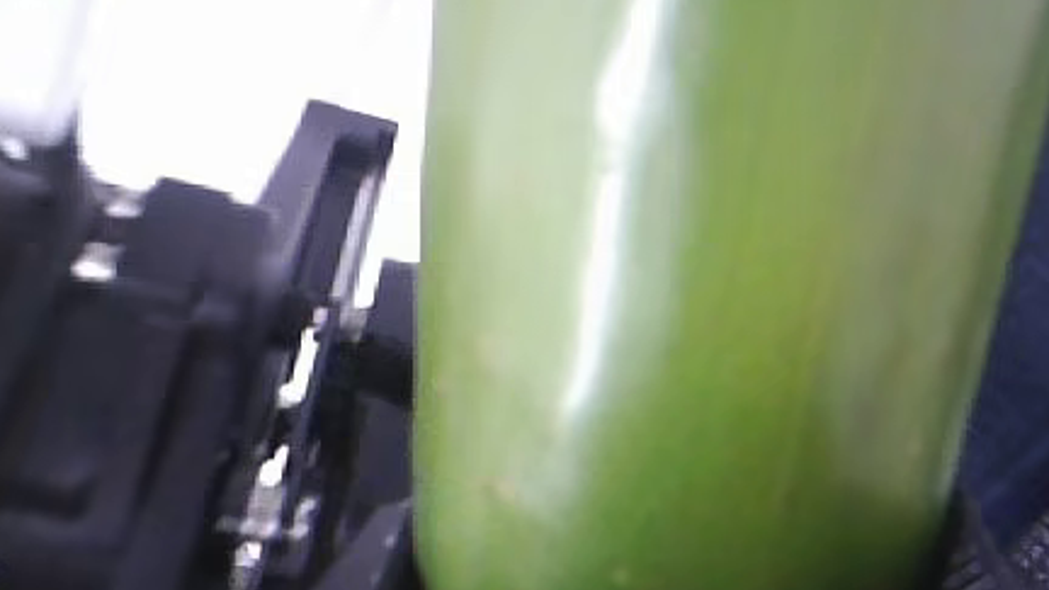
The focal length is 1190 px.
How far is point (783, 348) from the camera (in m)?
0.080
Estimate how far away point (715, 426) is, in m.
0.081
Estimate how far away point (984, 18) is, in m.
0.078
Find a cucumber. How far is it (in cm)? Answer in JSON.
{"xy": [753, 13], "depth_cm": 7.2}
